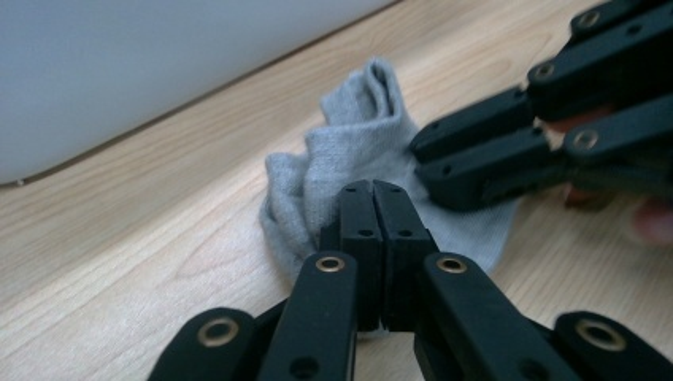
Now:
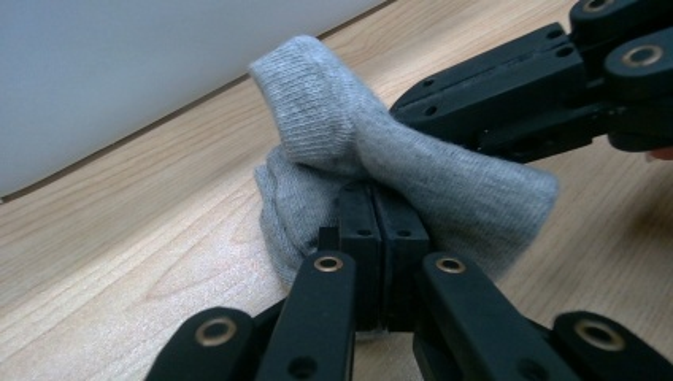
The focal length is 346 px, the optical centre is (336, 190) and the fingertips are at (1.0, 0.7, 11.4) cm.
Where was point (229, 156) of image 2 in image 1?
[248, 144]
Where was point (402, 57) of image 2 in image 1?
[407, 57]
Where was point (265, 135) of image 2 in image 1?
[281, 126]
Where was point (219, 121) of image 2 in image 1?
[236, 111]
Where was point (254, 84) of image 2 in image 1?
[268, 77]
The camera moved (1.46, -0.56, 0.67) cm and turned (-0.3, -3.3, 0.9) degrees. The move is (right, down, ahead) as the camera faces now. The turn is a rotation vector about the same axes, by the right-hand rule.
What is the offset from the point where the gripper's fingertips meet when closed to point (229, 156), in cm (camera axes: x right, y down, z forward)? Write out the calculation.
Same point in image 1: (248, 144)
Lens distortion: small
With the camera's turn undone = (248, 144) rotated by (0.3, 3.3, -0.9) degrees = (268, 144)
Shift in x = 268 − 229 = 39 px
Pixels from centre = 268 − 336 = -68 px
Depth = (focal length × move right − pixels from centre × move ahead) / shift = (346 × 1.46 − (-68) × 0.67) / 39 = (505.16 − (-45.56)) / 39 = 550.72 / 39 = 14.1 cm
Right of the camera = (x − centre x) × depth / focal length = (229 − 336) × 14.1 / 346 = -4.4 cm
Down from the camera = (y − centre y) × depth / focal length = (156 − 190) × 14.1 / 346 = -1.4 cm
From the fingertips = (right, down, depth) − fingertips = (-4.4, -1.4, 14.1) − (1.0, 0.7, 11.4) = (-5.4, -2.1, 2.7) cm
Between the fingers? no
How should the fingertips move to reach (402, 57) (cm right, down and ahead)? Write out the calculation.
Same point in image 1: (407, 57)
Lens distortion: small
With the camera's turn undone = (407, 57) rotated by (0.3, 3.3, -0.9) degrees = (426, 52)
Shift in x = 426 − 402 = 24 px
Pixels from centre = 426 − 336 = 90 px
Depth = (focal length × move right − pixels from centre × move ahead) / shift = (346 × 1.46 − 90 × 0.67) / 24 = (505.16 − 60.3) / 24 = 444.86 / 24 = 18.5 cm
Right of the camera = (x − centre x) × depth / focal length = (402 − 336) × 18.5 / 346 = 3.5 cm
Down from the camera = (y − centre y) × depth / focal length = (57 − 190) × 18.5 / 346 = -7.1 cm
From the fingertips = (right, down, depth) − fingertips = (3.5, -7.1, 18.5) − (1.0, 0.7, 11.4) = (2.5, -7.8, 7.1) cm
Between the fingers? no
